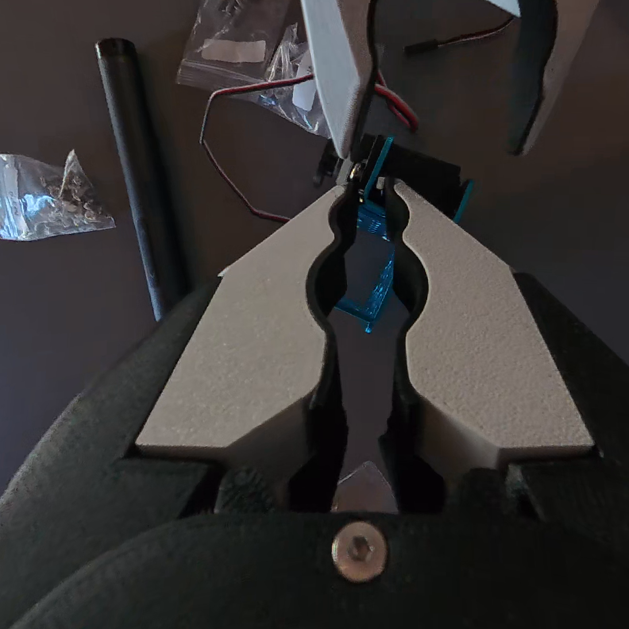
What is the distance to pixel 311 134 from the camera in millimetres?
198

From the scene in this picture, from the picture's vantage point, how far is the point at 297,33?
19.0 centimetres

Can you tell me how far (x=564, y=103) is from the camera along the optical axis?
0.169 m

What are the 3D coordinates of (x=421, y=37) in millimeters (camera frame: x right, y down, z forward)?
(47, -122, 178)

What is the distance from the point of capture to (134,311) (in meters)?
0.233

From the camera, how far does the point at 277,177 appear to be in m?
0.205

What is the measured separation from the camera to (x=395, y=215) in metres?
0.117

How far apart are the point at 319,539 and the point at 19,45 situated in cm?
27.2

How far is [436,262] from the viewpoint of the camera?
96mm

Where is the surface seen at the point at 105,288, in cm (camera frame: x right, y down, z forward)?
(-9.6, -1.7, 23.5)

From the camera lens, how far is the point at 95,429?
7.6 cm

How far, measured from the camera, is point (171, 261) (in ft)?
0.698

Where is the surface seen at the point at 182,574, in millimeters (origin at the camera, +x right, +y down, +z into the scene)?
(-13, 26, 57)
